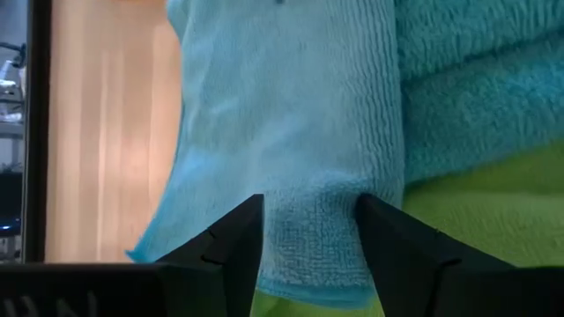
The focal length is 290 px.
What's the camera's distance to the spot at column 391, row 55 in mm? Just the number. -> 102
Out of the spot at column 127, row 59 and the spot at column 337, row 153, which one is the farther away? -> spot at column 127, row 59
What's the camera depth reading for the spot at column 446, row 27 in mm? Just the number. -> 99
What's the depth to the spot at column 305, row 304 in mm? Just the number. -> 137
How much further from the lens than the spot at column 122, row 294 is the spot at column 48, row 200 in mm? Just the number. -> 333
Using depth, how far is the spot at column 48, row 200 from the spot at column 122, row 294 in mm? Just the number. -> 442
